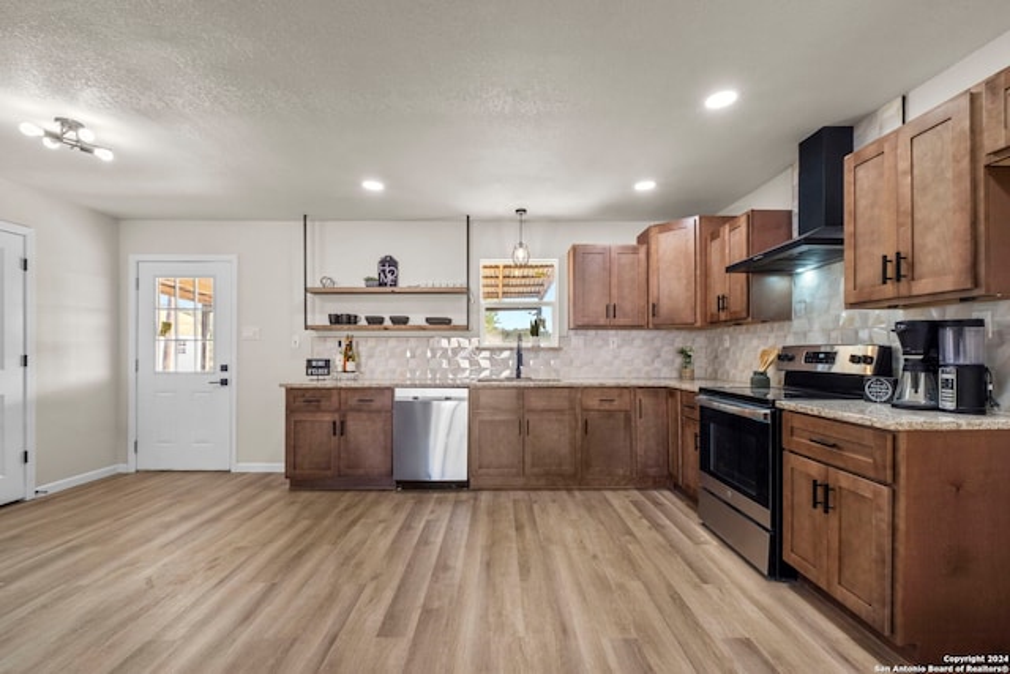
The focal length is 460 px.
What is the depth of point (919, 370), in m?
2.041
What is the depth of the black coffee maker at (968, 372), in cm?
189.4
